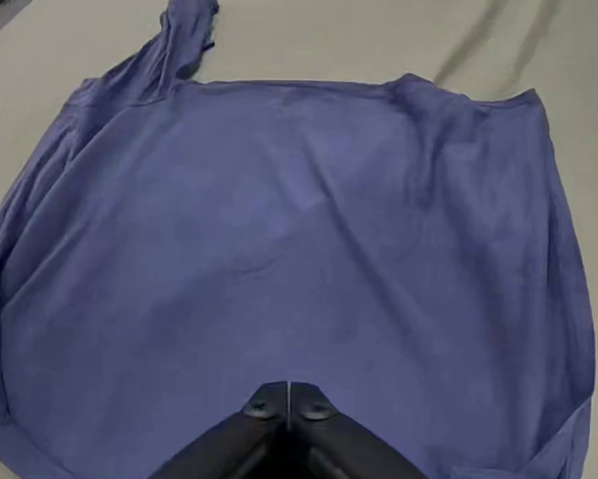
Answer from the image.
So which is further, point (392, 108) or point (142, 300)?
point (392, 108)

Depth reading at point (10, 460) (mm)?
about 197 millimeters

Distance, point (497, 228) to point (316, 94) (mm)?
about 193 millimeters

camera to point (497, 228) distance pls
(in mm)
about 218 millimeters

which is deeper point (495, 196) or point (81, 205)
point (81, 205)

